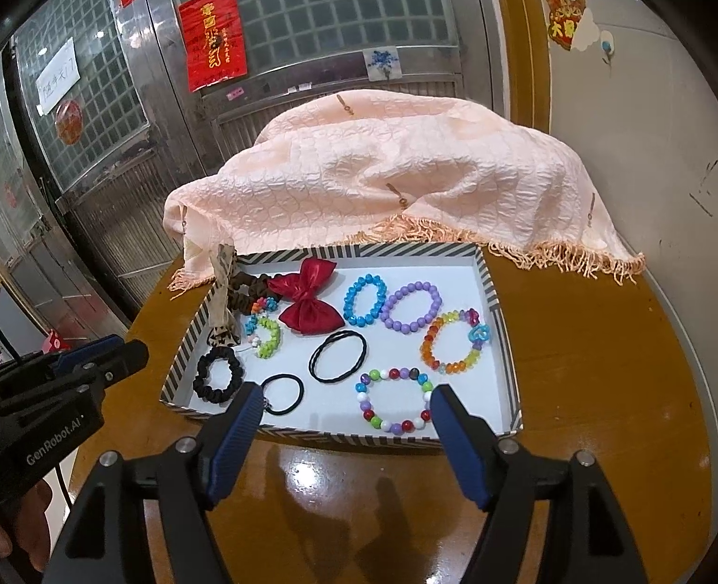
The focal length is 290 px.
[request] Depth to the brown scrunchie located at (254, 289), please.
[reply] 13.4 in
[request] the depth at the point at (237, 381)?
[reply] 10.4 in
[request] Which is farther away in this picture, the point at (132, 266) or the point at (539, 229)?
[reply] the point at (132, 266)
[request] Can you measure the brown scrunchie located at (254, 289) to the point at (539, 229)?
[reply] 15.3 in
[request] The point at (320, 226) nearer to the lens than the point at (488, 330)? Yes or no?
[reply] no
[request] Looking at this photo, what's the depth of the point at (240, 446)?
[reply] 3.1 in
